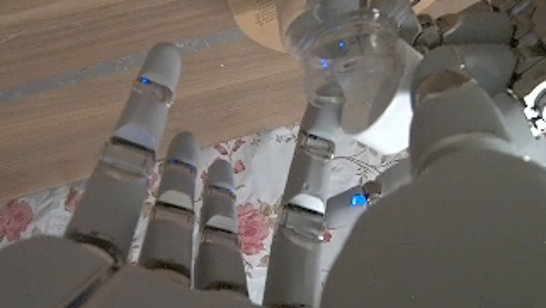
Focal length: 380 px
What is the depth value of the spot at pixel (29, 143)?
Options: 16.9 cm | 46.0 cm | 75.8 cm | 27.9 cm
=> 46.0 cm
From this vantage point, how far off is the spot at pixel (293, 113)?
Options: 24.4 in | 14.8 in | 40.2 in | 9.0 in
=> 24.4 in
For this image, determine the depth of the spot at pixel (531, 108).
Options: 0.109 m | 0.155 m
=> 0.155 m
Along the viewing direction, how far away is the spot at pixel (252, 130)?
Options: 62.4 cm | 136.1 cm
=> 62.4 cm
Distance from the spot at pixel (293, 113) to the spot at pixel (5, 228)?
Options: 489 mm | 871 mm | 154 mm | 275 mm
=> 489 mm
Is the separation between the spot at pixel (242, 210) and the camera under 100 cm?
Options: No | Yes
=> Yes
